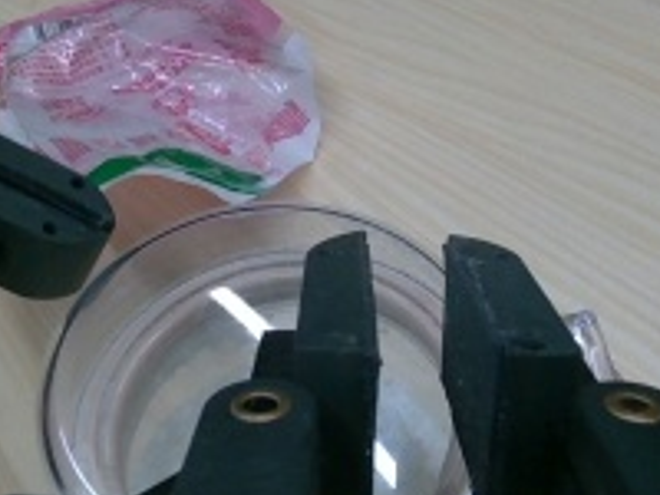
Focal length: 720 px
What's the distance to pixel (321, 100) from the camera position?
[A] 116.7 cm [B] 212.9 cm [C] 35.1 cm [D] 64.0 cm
C
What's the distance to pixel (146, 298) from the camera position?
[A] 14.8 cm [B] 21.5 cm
A
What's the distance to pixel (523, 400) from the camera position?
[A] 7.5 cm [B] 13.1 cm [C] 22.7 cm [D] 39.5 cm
A
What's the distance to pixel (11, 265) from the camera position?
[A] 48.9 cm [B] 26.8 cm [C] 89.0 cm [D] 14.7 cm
D
